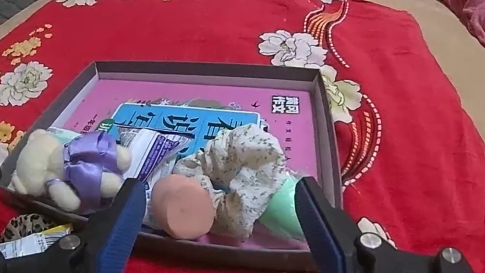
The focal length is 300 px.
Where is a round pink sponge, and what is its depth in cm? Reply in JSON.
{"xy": [181, 205], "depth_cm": 18.2}
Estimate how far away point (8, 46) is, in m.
0.463
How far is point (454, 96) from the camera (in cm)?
32.8
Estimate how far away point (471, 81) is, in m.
0.374
